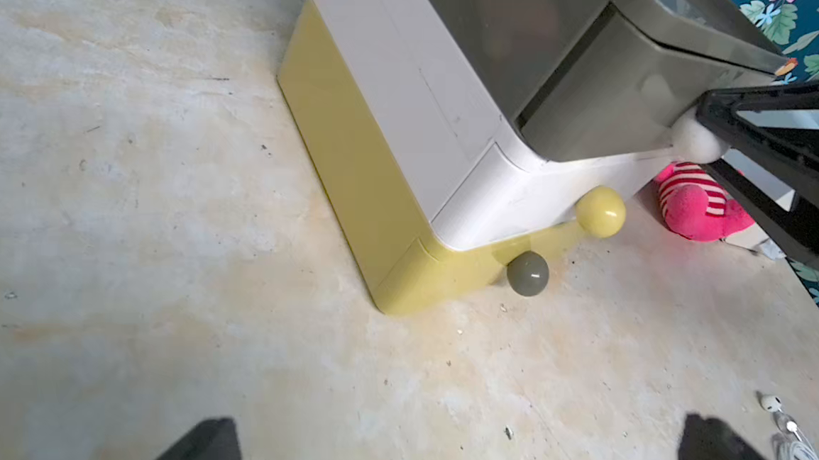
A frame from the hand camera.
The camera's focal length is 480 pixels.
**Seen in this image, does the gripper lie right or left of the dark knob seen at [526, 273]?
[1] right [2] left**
[2]

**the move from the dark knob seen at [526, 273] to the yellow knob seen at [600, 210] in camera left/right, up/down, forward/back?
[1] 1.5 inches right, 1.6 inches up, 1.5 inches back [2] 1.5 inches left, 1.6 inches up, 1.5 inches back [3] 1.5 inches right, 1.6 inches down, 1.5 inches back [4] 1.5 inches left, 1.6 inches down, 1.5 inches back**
[1]

